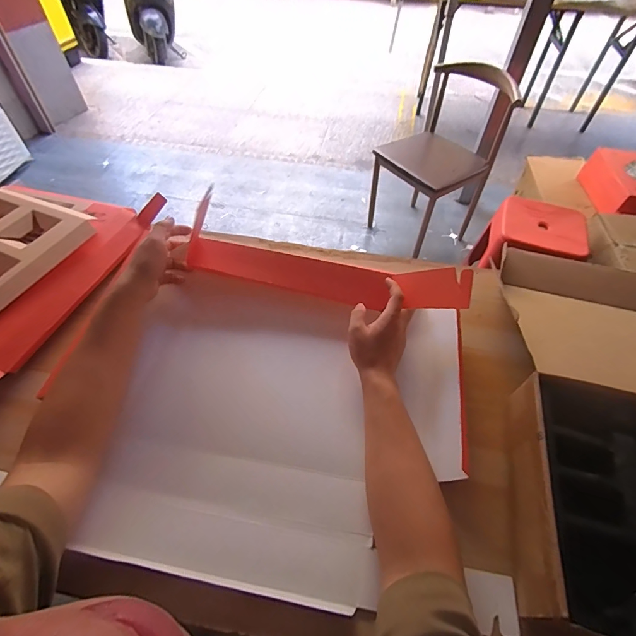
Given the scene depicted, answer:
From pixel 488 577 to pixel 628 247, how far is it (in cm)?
144.3

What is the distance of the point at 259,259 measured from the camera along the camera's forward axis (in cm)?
62.4

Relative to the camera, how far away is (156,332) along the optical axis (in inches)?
23.18

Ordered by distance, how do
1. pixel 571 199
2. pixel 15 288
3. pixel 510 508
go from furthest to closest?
1. pixel 571 199
2. pixel 15 288
3. pixel 510 508

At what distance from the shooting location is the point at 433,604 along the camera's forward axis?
30.1cm

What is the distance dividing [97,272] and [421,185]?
4.564 ft

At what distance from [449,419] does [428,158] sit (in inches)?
64.11

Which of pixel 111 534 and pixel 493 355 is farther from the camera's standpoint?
pixel 493 355

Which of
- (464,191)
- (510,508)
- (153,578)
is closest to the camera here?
(153,578)

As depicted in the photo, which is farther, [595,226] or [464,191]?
[464,191]

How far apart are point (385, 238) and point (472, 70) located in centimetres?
88.1

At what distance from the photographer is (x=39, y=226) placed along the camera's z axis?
707 millimetres

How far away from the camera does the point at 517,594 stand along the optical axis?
1.314 ft

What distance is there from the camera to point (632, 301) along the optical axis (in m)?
0.688

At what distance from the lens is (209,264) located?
24.45 inches

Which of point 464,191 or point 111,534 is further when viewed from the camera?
point 464,191

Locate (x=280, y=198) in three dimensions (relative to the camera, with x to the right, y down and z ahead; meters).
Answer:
(-0.251, -0.799, 2.410)

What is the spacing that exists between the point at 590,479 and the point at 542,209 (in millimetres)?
1310

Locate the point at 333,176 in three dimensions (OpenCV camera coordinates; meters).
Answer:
(0.111, -1.008, 2.578)

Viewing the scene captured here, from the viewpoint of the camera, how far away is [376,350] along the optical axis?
20.68 inches

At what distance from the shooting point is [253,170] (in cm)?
266.6

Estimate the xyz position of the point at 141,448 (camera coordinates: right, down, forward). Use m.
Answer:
(-0.234, 0.173, 0.477)

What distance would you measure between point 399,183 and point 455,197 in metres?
0.402
